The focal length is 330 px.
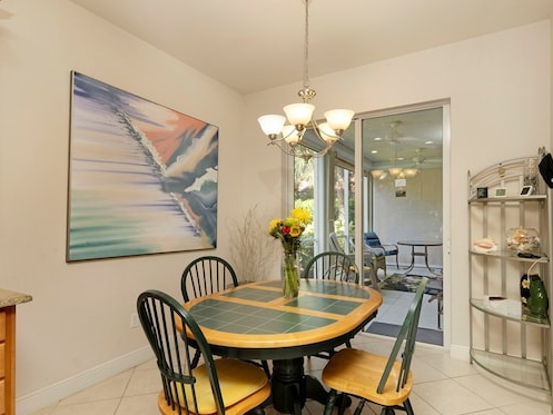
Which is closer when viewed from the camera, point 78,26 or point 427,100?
point 78,26

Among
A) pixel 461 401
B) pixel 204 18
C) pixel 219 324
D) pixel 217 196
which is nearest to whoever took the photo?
pixel 219 324

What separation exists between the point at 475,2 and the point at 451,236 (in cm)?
183

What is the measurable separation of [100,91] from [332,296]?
7.53ft

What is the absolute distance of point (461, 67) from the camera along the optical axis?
116 inches

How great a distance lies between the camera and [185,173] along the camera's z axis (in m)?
3.28

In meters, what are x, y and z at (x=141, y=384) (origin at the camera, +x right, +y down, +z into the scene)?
(-1.01, 1.34, 2.47)

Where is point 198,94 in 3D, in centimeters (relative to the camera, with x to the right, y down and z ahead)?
(-82, -120, 355)

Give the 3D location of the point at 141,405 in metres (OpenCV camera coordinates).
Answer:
(-0.89, 1.32, 2.17)

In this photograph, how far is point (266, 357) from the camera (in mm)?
1436

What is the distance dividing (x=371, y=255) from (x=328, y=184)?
986 mm

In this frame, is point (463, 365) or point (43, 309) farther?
point (463, 365)

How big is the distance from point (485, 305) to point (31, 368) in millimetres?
3242

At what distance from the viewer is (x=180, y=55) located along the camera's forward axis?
3.22 meters

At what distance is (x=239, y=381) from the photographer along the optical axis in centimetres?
156

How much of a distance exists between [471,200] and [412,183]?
2.57 ft

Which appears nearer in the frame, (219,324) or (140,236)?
(219,324)

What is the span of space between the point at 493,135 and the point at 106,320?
3.53m

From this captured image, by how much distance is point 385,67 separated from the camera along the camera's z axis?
330cm

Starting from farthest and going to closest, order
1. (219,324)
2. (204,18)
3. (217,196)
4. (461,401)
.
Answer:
1. (217,196)
2. (204,18)
3. (461,401)
4. (219,324)

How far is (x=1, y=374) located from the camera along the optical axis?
4.94ft

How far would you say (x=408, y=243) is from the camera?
3.43 m

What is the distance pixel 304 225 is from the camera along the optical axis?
208 centimetres
